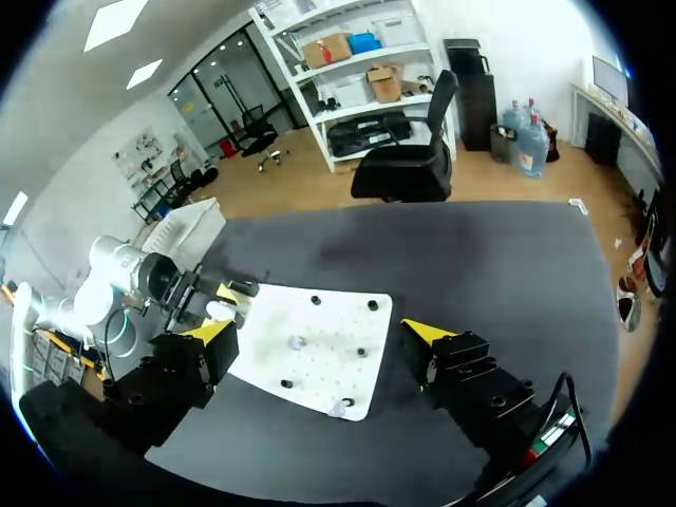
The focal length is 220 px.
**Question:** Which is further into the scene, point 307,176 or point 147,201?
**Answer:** point 147,201

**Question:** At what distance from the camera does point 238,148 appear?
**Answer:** 397.2 cm

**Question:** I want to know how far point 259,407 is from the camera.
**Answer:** 22.9 cm

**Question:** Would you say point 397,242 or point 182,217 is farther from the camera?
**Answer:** point 182,217

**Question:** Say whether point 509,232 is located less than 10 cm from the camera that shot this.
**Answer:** no

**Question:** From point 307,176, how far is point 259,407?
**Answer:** 224.3 cm

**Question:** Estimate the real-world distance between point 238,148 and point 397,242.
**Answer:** 455.3 cm

